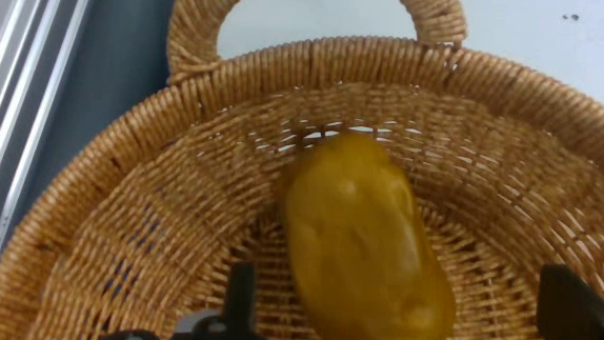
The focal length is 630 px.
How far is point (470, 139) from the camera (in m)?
0.251
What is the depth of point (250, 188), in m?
0.278
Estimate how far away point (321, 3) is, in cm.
34.3
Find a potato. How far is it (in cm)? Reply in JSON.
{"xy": [366, 252], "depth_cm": 22.1}
